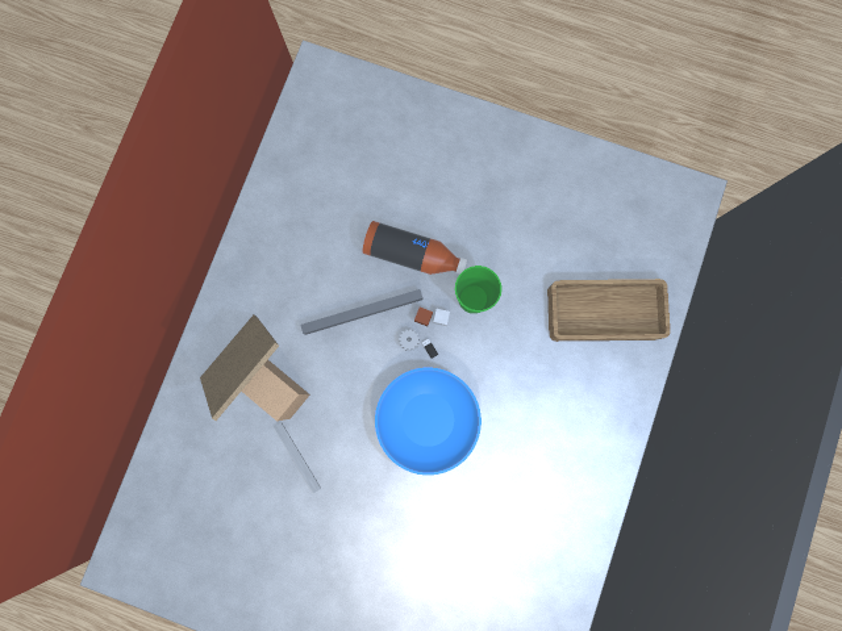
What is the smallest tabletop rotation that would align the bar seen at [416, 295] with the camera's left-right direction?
About 17°

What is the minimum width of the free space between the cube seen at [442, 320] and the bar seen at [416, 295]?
About 1.3 in

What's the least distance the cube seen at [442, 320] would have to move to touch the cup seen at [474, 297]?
About 0.9 in

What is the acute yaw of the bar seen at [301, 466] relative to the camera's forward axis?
About 28°

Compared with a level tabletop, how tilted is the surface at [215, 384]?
About 57°

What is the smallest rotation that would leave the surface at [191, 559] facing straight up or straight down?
About 0°

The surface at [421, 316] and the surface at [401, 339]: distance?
About 2.3 in

